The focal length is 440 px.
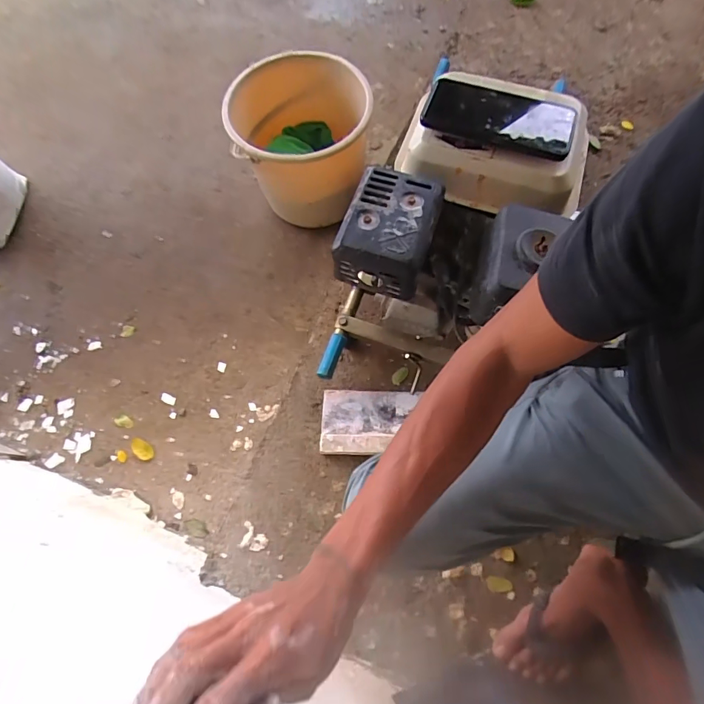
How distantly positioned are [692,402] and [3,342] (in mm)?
1309

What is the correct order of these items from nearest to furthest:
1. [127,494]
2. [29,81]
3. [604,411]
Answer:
[604,411] → [127,494] → [29,81]

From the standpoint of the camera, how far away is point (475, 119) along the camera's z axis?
510 mm

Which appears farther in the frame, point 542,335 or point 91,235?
point 91,235

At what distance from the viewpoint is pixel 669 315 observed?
0.255 m

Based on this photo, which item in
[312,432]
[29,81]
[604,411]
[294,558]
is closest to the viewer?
[604,411]

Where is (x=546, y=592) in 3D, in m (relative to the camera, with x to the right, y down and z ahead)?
(0.289, 0.354, 0.664)

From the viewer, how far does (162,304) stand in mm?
1080

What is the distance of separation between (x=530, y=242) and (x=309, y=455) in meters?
0.510

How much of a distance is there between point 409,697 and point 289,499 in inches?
15.64

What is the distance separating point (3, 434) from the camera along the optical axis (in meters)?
0.995

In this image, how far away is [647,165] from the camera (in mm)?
213

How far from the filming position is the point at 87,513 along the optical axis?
0.820 m

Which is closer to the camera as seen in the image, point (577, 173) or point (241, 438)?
point (577, 173)

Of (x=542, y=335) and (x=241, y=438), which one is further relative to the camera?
(x=241, y=438)

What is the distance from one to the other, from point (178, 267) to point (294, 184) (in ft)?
1.244

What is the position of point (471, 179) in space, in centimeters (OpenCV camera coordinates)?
(14.6, -21.0, 52.0)

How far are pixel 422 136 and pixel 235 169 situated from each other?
785 mm

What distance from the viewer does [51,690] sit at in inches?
22.28

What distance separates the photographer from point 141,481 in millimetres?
947

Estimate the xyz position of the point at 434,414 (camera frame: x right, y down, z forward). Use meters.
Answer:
(0.070, 0.052, 0.372)

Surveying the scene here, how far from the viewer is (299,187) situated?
979 millimetres

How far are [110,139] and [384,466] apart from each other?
4.494 feet
